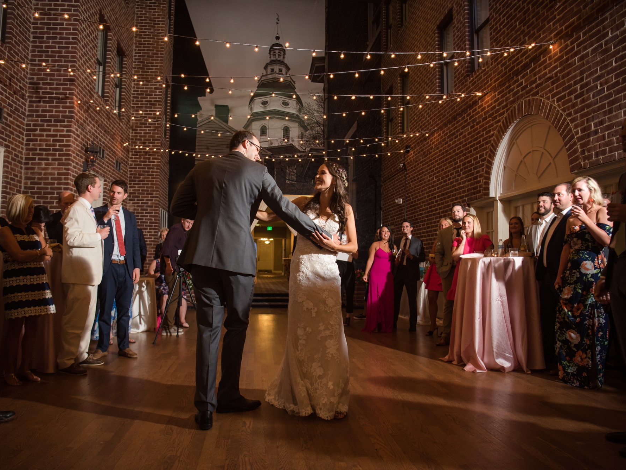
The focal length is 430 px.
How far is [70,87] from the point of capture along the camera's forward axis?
20.1 ft

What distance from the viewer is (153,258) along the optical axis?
10.1 m

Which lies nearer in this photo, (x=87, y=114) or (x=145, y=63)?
(x=87, y=114)

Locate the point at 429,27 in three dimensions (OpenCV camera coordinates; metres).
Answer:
(2.20, -3.91, 8.24)

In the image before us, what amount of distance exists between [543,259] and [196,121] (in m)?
13.6

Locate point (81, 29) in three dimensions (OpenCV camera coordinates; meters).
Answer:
(-3.45, -3.06, 6.33)

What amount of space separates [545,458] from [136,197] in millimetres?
9765

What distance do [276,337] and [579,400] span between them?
11.5 ft

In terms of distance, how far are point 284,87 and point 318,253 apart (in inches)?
1652

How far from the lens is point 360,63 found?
13.2m

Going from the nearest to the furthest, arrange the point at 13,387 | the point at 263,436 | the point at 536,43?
the point at 263,436 → the point at 13,387 → the point at 536,43

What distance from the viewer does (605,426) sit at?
247 cm

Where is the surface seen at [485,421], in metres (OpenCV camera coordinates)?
(0.99, 1.07, 2.53)

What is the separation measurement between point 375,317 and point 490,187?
2.45 metres

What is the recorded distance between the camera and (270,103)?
4042 centimetres

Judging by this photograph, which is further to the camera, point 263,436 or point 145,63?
point 145,63

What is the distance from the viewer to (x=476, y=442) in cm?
220

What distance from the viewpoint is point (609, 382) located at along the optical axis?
354 centimetres

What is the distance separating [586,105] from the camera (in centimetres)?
435

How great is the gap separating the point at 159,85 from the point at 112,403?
30.2ft

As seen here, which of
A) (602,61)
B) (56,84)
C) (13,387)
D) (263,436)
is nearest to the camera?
(263,436)

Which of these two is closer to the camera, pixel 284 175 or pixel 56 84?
pixel 56 84

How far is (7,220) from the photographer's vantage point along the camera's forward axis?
11.7ft
